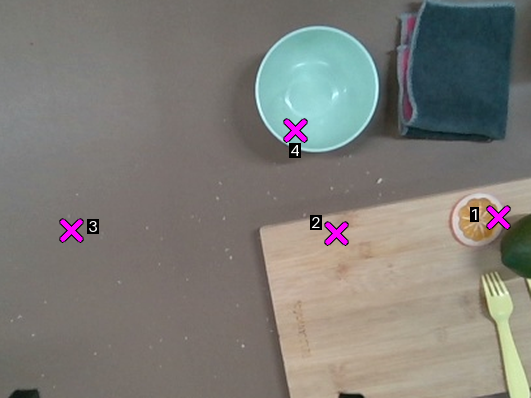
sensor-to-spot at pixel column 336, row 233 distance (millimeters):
562
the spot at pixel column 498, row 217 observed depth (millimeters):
563
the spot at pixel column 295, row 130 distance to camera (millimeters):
542
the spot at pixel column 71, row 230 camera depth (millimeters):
560
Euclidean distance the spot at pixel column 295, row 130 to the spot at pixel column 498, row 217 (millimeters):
239
